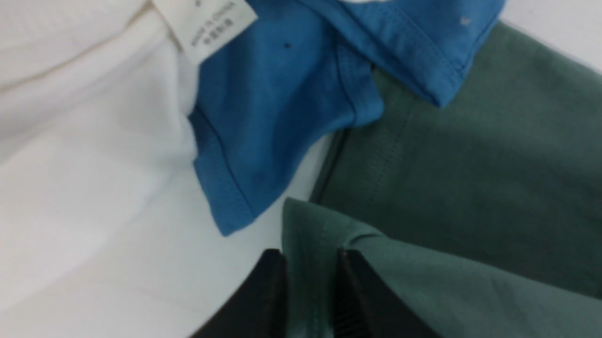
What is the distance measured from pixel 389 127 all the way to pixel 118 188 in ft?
0.362

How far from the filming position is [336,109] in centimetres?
16.2

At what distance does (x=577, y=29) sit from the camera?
0.631ft

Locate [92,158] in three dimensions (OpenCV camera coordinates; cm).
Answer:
(-6.7, -0.5, 13.6)

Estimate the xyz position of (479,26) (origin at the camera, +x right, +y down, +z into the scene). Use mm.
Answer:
(68, -57, 164)

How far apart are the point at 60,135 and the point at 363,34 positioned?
0.109 meters

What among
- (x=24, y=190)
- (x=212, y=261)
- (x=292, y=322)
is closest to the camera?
(x=292, y=322)

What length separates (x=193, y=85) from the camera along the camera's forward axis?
0.427 feet

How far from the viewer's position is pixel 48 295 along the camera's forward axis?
0.178 metres

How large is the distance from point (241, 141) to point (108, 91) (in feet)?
0.157

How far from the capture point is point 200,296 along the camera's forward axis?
7.30 inches

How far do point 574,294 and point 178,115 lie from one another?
0.190 metres

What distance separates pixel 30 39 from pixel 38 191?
60mm

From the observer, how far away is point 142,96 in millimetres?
123

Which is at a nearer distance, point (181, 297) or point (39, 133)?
point (39, 133)

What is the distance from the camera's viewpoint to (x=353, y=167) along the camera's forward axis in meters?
0.184

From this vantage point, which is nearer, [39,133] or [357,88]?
[39,133]

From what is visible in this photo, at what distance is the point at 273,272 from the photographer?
0.324 ft

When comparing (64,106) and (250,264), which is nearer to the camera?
(64,106)

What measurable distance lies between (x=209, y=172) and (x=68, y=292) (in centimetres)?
8.5

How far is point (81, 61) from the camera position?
0.104 m

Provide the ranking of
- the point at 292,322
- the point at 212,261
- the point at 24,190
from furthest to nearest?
the point at 212,261 > the point at 24,190 > the point at 292,322

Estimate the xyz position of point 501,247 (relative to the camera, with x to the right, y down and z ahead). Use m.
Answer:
(0.089, 0.033, 0.193)
